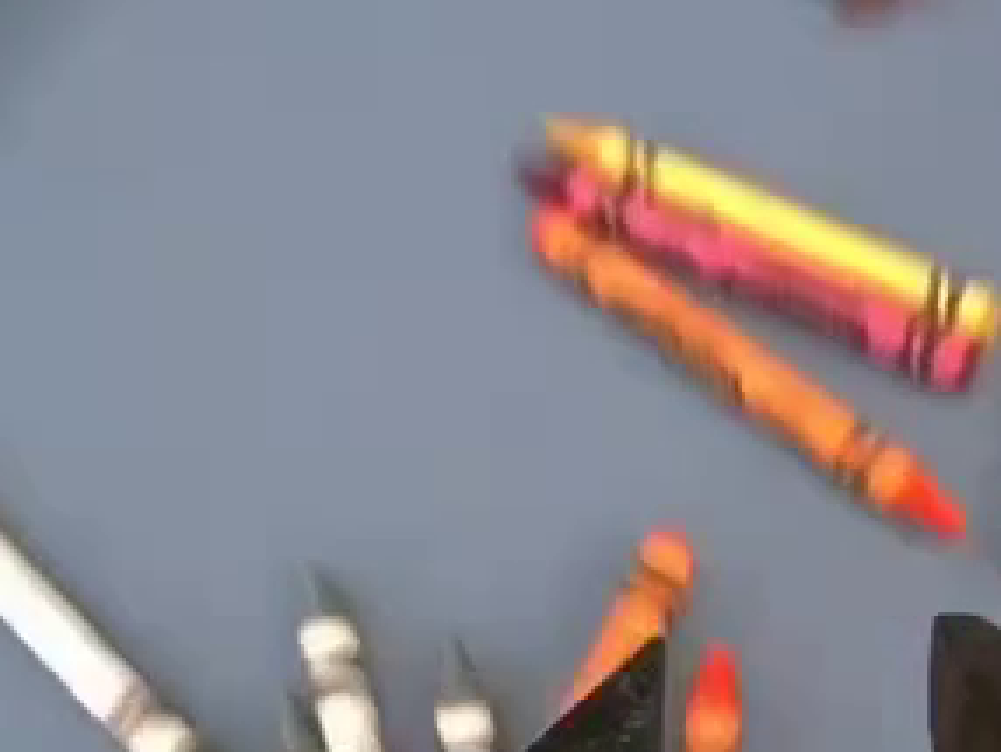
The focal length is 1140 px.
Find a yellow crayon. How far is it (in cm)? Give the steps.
Position in the image: (855, 257)
Opposite edges: (546, 127), (999, 321)
Span in the image = sqrt((999 - 546)^2 + (321 - 127)^2) = 493 px
Actual span ≈ 9.3 cm
Depth = focal length * actual span / span in the image = 1140 * 9.3 / 493 = 21.5 cm
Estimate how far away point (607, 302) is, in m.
0.206
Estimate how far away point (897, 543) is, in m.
0.192
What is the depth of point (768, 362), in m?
0.198
